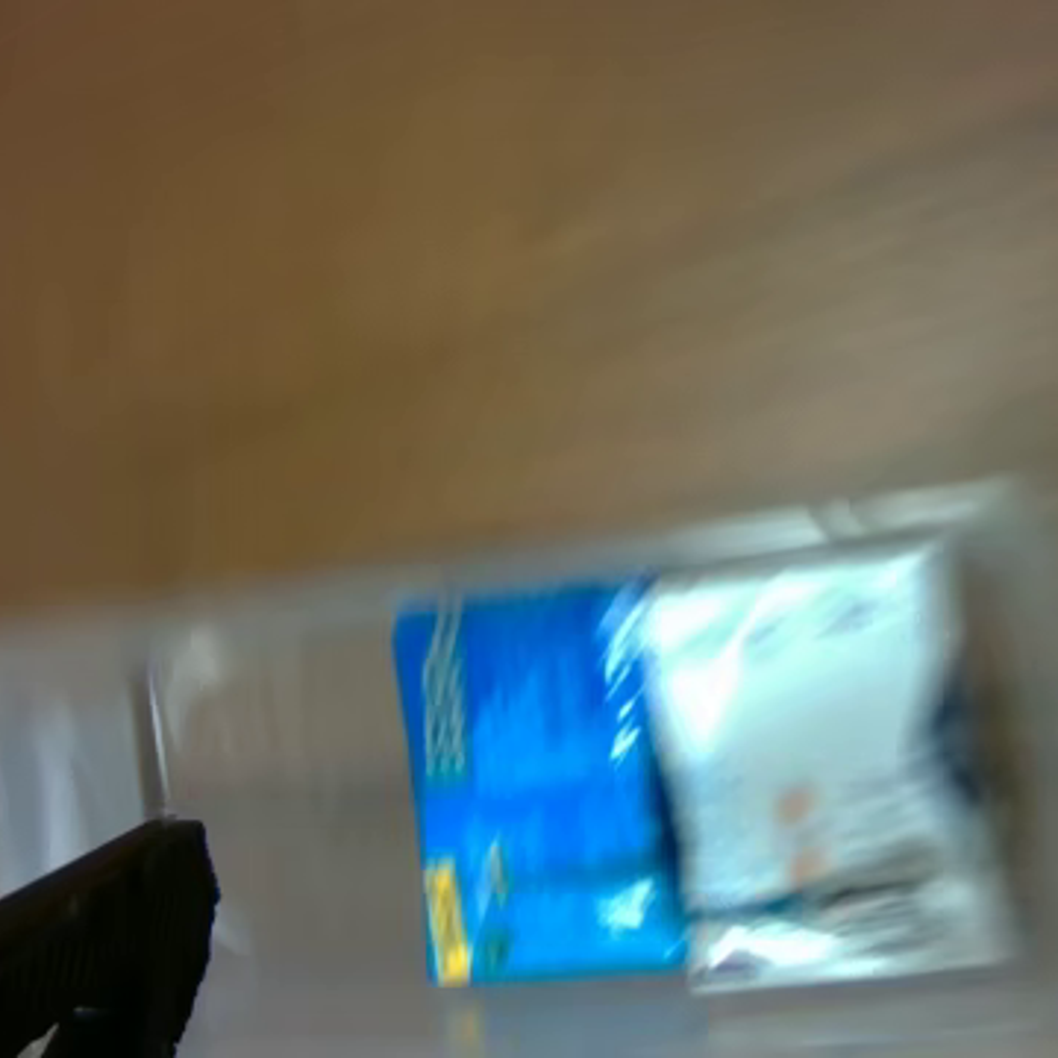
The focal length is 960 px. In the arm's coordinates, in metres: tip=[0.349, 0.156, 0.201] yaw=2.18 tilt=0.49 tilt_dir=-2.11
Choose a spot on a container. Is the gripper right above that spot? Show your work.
Container: at (63, 724)
Going straight down, the gripper lands at: (784, 666)
Gap right in the picture ~ -0.277 m
Gap up in the picture ~ -0.039 m
Picture right, in the arm's axes = (cos(yaw), sin(yaw)) = (cos(2.18), sin(2.18)) = (-0.572, 0.820)
Picture up, in the arm's axes = (-sin(yaw), cos(yaw)) = (-0.820, -0.572)
Move = gap right * picture right + gap up * picture up = -0.277 * (-0.572, 0.820) + (-0.039) * (-0.820, -0.572) = (0.190, -0.205) m
New position = tip + move = (0.349, 0.156) + (0.190, -0.205) = (0.539, -0.049) m
Length of the move = sqrt(0.190**2 + (-0.205)**2) = 0.280 m
Lined up (within 0.02 m)? 0.280 >= 0.02, so no
